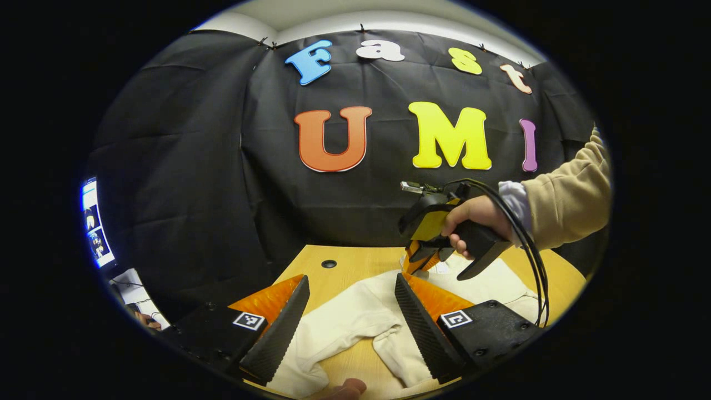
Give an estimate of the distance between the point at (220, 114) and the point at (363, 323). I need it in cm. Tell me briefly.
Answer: Around 92.4 centimeters, point to point.
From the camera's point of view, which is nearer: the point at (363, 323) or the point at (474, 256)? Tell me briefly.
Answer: The point at (474, 256) is in front.
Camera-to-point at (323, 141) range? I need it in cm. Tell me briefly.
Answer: It's 63.8 centimeters away.
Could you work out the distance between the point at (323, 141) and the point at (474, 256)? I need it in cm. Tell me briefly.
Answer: Around 63.9 centimeters.
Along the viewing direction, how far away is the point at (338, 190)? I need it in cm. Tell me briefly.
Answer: The camera is 67.0 centimeters from the point at (338, 190).
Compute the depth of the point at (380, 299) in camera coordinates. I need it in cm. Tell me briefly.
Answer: Around 37.4 centimeters.
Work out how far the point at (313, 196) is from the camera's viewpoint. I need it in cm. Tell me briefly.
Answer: About 68.6 centimeters from the camera.
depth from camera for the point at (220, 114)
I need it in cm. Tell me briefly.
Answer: Looks like 47.9 centimeters.
